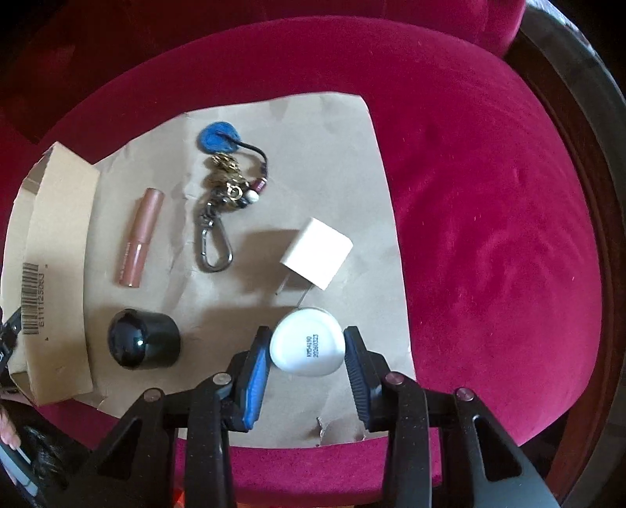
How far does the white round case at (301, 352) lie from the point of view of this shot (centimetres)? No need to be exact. Roughly 10 cm
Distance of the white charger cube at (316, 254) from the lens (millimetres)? Roughly 118 mm
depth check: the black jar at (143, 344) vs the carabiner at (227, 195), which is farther The carabiner
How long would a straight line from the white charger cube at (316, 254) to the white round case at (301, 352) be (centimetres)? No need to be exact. Roughly 5 cm
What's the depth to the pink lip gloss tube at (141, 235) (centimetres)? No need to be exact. Roughly 14 cm
